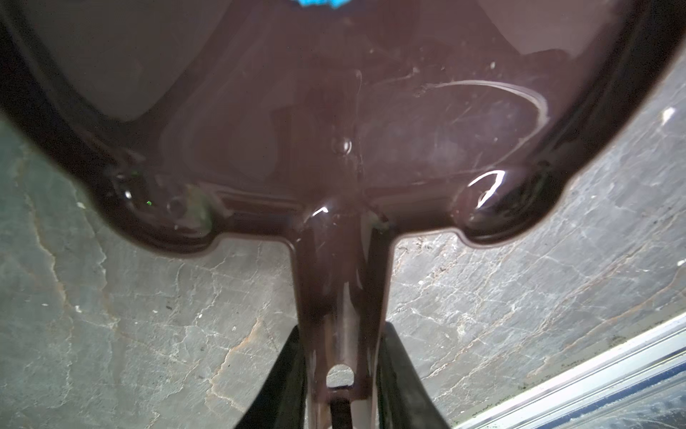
From the lens, pixel x=568, y=300 is about 14 cm away.
In this image, the depth of pixel x=557, y=16 is roughly 7 cm.
With pixel x=88, y=43 set to zero depth, pixel x=533, y=298 sits at 7 cm.
Pixel x=71, y=300 is at a depth of 12 cm.
In camera coordinates, pixel x=549, y=415 has a depth of 20 cm.
Seen from the camera, pixel x=158, y=57 lies at a depth of 7 cm.
